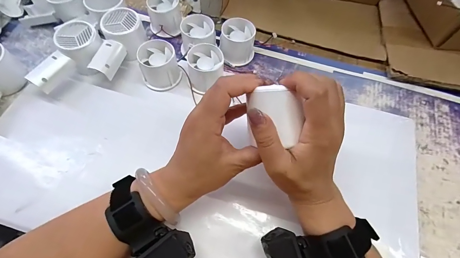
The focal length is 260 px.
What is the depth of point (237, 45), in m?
0.379
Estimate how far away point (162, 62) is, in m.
0.348
